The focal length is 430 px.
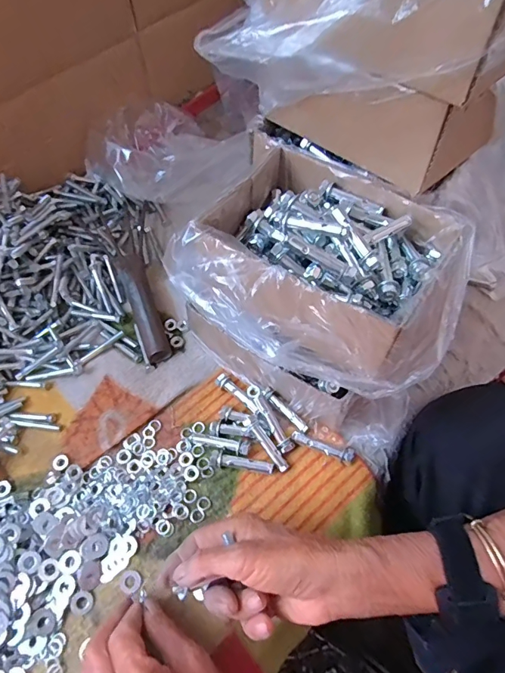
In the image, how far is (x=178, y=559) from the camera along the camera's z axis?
0.33 meters

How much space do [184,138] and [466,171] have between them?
37.8cm

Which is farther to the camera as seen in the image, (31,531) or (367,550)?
(31,531)

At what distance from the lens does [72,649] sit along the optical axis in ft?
1.09

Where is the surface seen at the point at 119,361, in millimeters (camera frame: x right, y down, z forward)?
(-139, 26, 453)

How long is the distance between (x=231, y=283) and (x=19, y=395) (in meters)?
0.28

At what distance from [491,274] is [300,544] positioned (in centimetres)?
37.0

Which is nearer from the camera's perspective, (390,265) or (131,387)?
(390,265)

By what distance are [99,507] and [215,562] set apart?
0.14 m

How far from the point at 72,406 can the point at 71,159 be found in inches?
12.80

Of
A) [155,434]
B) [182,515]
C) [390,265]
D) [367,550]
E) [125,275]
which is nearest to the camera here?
[367,550]

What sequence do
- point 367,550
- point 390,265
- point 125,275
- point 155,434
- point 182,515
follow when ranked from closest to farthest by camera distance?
point 367,550 < point 390,265 < point 182,515 < point 155,434 < point 125,275

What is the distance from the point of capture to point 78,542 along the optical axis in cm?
35.9

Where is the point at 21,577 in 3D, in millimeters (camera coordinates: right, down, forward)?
(-180, 188, 338)

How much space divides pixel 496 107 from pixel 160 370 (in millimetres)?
363

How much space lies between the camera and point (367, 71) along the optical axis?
0.29 m

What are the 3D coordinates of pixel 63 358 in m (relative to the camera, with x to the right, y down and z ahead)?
(-0.195, 0.022, 0.446)

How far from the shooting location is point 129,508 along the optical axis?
0.37m

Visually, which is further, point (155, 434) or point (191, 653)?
point (155, 434)

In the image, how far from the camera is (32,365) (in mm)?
443

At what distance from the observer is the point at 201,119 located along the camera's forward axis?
0.64 m

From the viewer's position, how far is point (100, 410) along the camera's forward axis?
425mm

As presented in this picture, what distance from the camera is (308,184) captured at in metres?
0.38
